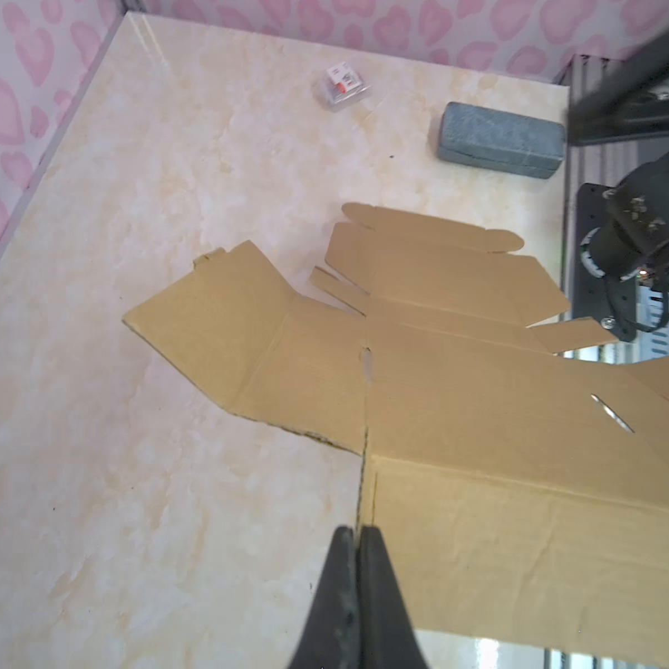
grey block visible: 1.
